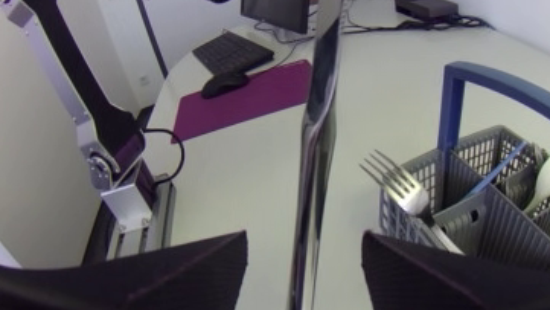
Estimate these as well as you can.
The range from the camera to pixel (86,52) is 83.3in.
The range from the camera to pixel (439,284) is 2.5in.
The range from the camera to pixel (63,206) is 59.3in.
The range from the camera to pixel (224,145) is 25.5in.
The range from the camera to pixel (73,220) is 61.9in.
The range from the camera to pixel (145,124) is 107.5in.
